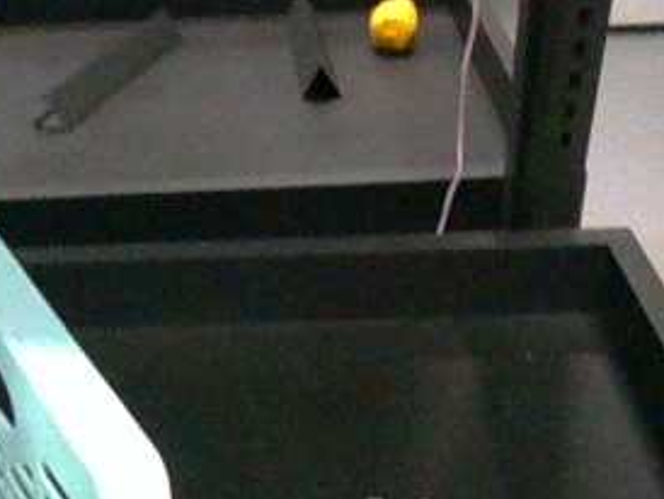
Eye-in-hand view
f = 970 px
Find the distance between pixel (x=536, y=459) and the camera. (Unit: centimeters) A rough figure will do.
~69 centimeters
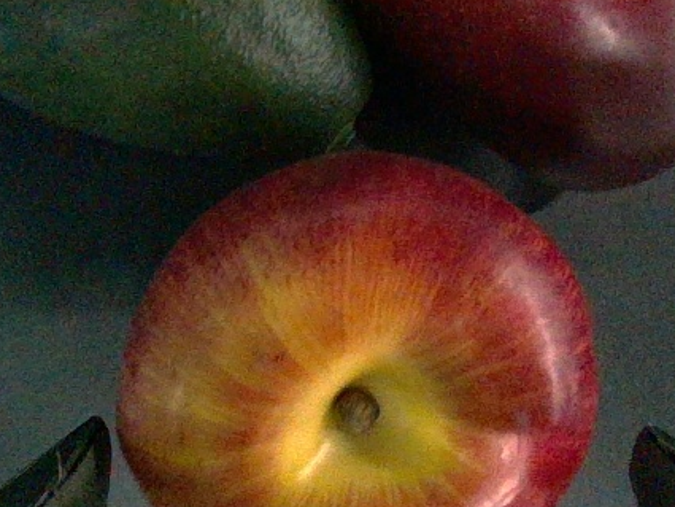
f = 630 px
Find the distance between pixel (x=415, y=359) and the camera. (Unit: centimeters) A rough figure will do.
~8 centimeters
